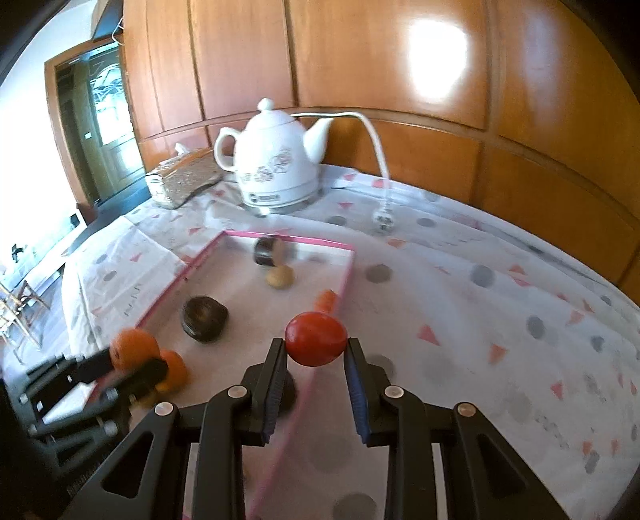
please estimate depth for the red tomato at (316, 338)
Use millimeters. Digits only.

105

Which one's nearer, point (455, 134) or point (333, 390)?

point (333, 390)

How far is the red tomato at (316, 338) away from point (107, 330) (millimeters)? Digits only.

303

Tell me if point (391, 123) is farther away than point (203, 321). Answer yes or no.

Yes

